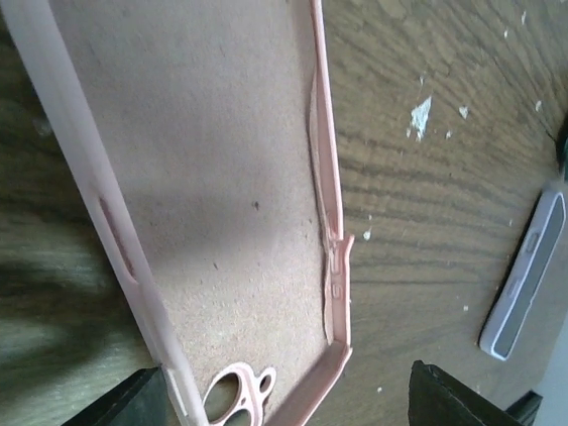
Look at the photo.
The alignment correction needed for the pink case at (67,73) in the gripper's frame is 4 centimeters to the left and 7 centimeters up.
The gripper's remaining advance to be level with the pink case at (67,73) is 1 centimeter.
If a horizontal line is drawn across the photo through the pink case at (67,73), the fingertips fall below it.
